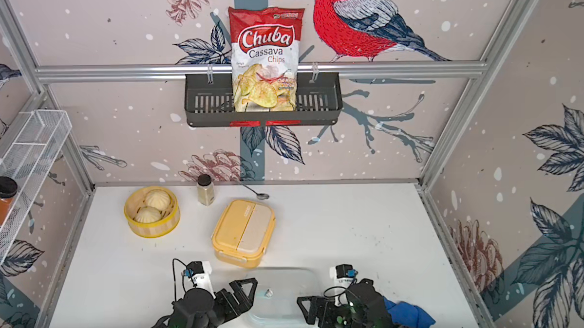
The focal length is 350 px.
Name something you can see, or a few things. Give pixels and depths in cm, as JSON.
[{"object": "metal spoon", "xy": [261, 195], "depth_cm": 118.2}, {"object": "yellow bamboo steamer basket", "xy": [150, 211], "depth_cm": 108.0}, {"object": "white wire shelf", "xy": [8, 184], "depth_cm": 68.0}, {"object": "small spice jar", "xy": [205, 186], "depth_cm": 111.0}]
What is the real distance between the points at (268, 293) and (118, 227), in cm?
53.9
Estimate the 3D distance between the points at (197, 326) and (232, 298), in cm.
21.7
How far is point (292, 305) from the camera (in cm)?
93.4
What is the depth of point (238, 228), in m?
1.004
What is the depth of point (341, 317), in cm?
76.3
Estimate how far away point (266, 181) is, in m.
1.281
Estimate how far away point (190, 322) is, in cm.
63.0
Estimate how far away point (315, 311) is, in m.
0.789
